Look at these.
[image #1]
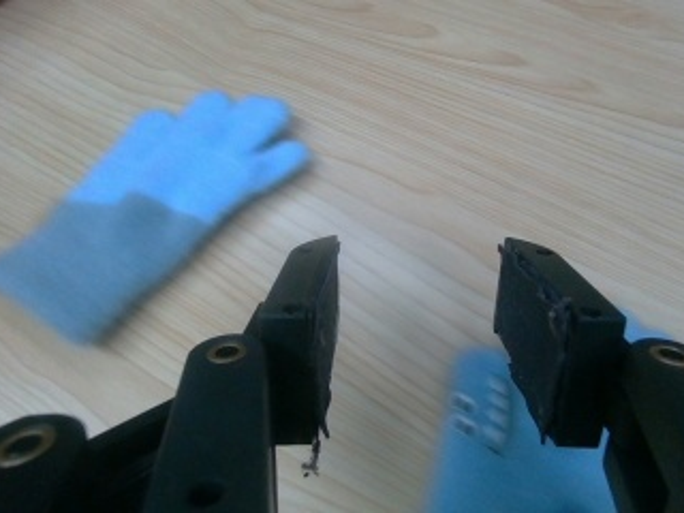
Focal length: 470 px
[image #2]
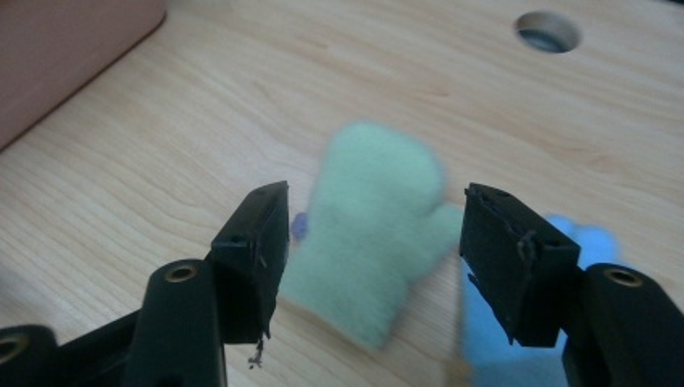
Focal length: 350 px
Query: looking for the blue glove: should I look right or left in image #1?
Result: Left
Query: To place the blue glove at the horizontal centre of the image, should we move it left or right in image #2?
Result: Left
